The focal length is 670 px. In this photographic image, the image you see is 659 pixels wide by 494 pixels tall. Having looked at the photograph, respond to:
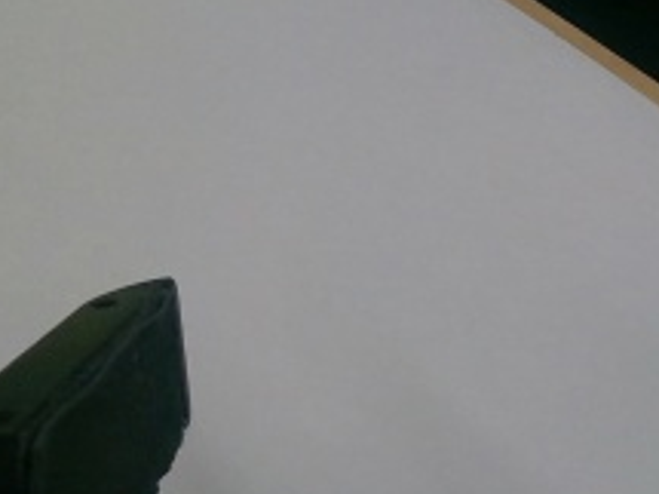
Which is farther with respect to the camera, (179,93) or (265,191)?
(179,93)

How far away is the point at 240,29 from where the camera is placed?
330mm

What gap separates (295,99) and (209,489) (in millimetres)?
183

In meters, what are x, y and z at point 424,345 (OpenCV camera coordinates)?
(0.031, 0.032, 0.212)

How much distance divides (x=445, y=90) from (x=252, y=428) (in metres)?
0.23

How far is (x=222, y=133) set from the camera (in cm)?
26.5

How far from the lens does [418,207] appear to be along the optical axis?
0.868 feet

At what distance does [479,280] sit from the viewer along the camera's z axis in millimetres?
241

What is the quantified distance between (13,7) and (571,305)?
254mm

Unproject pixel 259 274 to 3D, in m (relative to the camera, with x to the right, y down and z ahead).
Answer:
(-0.022, 0.009, 0.216)

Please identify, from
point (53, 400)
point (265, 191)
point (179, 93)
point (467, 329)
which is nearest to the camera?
point (53, 400)

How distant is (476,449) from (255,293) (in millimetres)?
81

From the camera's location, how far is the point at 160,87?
0.28 metres

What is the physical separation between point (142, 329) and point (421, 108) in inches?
10.25

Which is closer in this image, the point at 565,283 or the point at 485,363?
the point at 485,363

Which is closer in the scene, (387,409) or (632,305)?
(387,409)

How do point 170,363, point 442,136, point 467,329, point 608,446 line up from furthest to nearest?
point 442,136
point 467,329
point 608,446
point 170,363

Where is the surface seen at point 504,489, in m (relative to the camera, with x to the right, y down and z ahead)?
(0.049, 0.068, 0.180)

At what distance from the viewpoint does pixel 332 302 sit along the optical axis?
215 millimetres

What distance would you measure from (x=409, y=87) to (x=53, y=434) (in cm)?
29.5

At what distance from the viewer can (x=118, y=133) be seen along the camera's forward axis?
24.8 centimetres

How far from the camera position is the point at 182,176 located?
0.24 metres

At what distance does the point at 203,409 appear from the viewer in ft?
0.58
